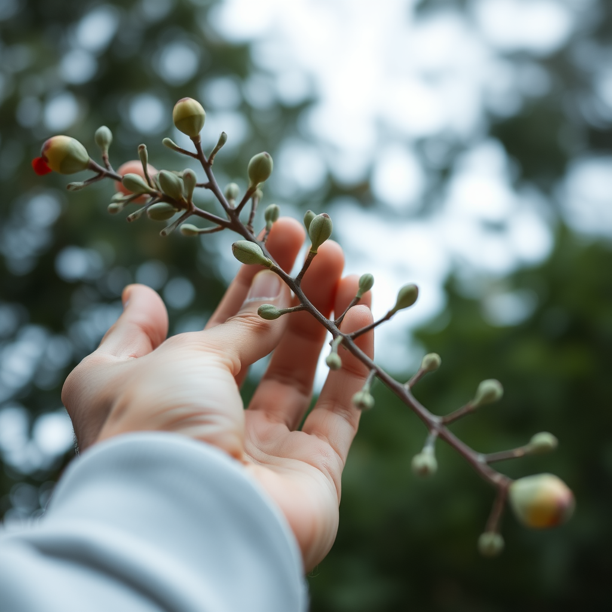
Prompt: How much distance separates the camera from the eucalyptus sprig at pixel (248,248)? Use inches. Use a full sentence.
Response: In camera coordinates, the eucalyptus sprig at pixel (248,248) has a depth of 12.9in.

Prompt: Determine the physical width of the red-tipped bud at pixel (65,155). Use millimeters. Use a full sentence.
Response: The red-tipped bud at pixel (65,155) has a width of 16mm.

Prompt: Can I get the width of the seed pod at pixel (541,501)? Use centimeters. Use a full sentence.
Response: The seed pod at pixel (541,501) measures 2.3cm across.

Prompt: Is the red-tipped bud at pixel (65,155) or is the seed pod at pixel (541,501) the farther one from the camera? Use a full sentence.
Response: From the camera's viewpoint, the farther of the red-tipped bud at pixel (65,155) and the seed pod at pixel (541,501) is the red-tipped bud.

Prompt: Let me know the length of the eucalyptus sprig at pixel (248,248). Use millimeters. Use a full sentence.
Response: The object referred to as the eucalyptus sprig at pixel (248,248) is roughly 252mm long.

